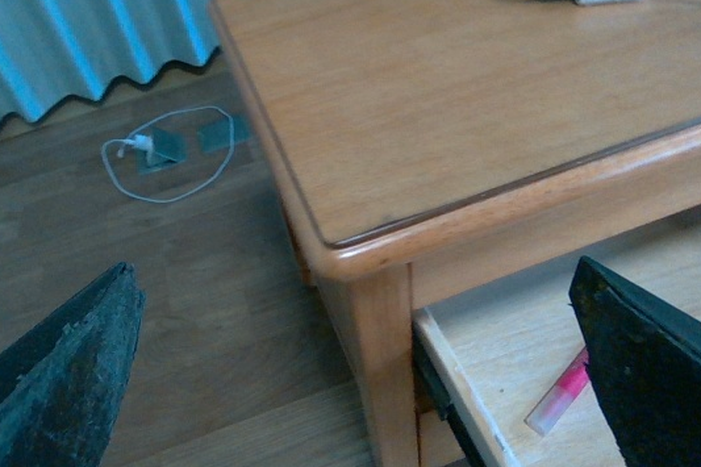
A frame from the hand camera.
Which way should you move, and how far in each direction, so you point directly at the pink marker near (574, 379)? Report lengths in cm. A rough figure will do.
20 cm to the right, 26 cm down.
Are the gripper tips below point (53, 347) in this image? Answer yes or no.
No.
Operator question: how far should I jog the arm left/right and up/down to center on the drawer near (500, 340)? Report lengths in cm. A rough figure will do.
16 cm to the right, 27 cm down.
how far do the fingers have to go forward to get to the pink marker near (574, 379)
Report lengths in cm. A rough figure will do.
19 cm.
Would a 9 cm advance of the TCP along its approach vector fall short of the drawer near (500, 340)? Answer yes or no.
Yes.
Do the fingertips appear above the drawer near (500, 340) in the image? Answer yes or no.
Yes.
